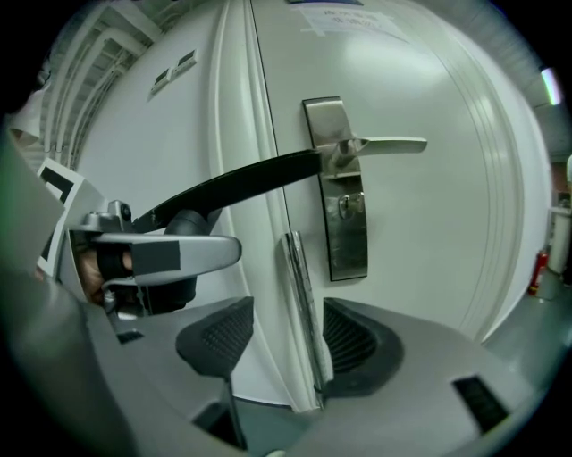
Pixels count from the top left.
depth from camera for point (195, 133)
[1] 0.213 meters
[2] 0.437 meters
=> 1
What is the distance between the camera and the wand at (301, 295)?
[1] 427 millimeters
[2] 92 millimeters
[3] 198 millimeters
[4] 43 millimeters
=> 3
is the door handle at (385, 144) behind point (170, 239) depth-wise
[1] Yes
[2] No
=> 1
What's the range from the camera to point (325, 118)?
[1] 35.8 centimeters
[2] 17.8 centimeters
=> 2
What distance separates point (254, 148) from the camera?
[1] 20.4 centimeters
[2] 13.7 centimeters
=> 1
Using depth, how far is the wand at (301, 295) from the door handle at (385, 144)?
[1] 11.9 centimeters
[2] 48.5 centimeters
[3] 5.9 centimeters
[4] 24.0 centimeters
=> 4
